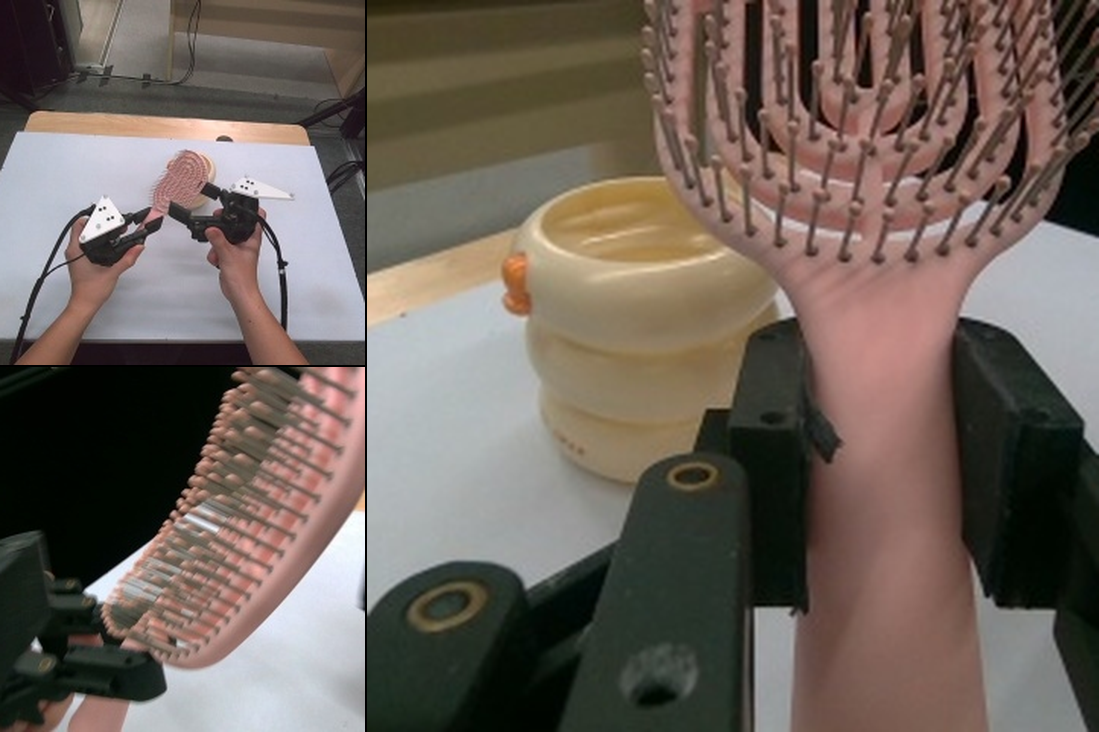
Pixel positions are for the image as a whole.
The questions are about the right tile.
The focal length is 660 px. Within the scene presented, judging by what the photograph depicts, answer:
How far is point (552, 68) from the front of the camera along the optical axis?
5.022 ft

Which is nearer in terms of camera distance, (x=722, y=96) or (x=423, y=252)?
(x=722, y=96)

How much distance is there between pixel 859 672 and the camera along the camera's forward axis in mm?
83

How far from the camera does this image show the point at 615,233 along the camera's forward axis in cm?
28.9

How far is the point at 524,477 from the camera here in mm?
286

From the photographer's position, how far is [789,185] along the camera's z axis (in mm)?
86

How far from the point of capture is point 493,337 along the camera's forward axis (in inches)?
14.62

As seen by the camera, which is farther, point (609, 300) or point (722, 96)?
point (609, 300)

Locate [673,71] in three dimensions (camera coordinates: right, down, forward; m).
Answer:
(-0.008, -0.039, 0.090)

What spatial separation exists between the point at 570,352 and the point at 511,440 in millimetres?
78

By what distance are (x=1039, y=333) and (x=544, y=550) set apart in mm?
285

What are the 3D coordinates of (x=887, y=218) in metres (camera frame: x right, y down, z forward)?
(0.020, -0.019, 0.084)

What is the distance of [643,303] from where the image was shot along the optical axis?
0.224 meters

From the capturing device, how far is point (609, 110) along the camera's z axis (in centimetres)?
165.9

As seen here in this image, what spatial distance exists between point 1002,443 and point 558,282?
0.620ft

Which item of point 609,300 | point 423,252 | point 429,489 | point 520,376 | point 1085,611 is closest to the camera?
point 1085,611

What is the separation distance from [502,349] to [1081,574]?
1.107 feet
